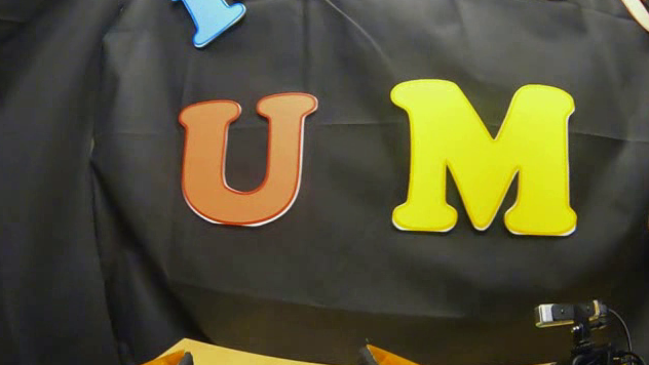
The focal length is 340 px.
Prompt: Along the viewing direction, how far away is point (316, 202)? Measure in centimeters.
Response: 57.1 centimeters.

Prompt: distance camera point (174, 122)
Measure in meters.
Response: 0.672 meters.

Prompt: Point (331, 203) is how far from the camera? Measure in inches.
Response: 22.3 inches.

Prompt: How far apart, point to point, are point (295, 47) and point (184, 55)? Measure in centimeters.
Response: 28.2 centimeters.

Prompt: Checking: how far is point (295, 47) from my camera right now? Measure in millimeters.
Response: 619 millimeters.

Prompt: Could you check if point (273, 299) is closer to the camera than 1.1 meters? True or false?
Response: True.

